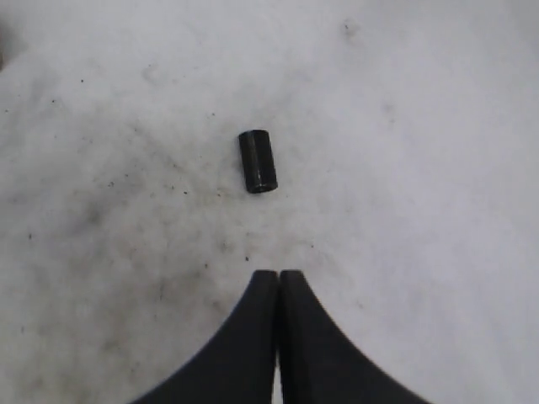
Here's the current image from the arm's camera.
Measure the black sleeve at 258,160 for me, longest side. Approximately 35 millimeters.
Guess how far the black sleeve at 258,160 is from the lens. Approximately 222 millimeters.
